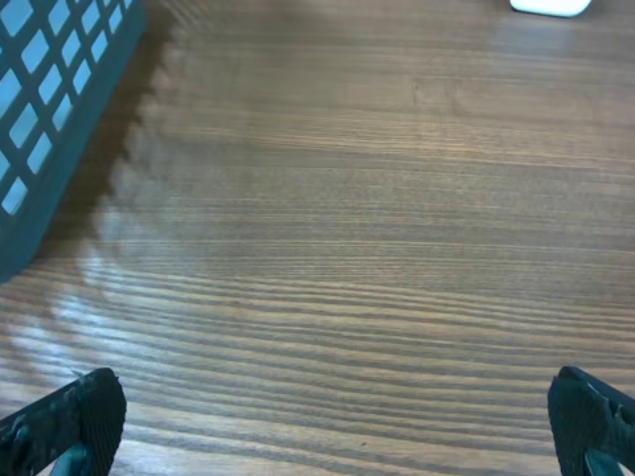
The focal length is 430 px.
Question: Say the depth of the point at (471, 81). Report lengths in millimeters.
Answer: 400

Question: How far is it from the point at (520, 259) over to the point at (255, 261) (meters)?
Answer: 0.185

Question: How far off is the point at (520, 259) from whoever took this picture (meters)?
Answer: 0.297

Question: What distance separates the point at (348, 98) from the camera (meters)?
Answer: 0.380

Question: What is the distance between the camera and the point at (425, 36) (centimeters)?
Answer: 43.6

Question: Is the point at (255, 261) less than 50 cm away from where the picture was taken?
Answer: yep

